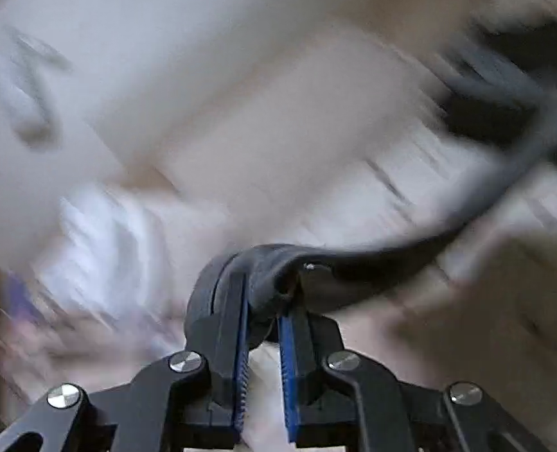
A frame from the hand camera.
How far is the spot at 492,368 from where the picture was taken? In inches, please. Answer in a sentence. Looking through the camera, the spot at 492,368 is about 14.8 inches away.
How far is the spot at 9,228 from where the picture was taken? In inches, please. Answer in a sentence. Looking through the camera, the spot at 9,228 is about 40.4 inches away.
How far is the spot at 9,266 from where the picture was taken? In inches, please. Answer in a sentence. Looking through the camera, the spot at 9,266 is about 41.7 inches away.
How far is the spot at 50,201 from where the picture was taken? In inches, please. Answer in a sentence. Looking through the camera, the spot at 50,201 is about 41.8 inches away.
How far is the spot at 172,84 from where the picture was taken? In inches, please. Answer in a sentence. Looking through the camera, the spot at 172,84 is about 43.8 inches away.
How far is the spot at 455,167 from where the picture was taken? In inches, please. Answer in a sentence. Looking through the camera, the spot at 455,167 is about 25.6 inches away.
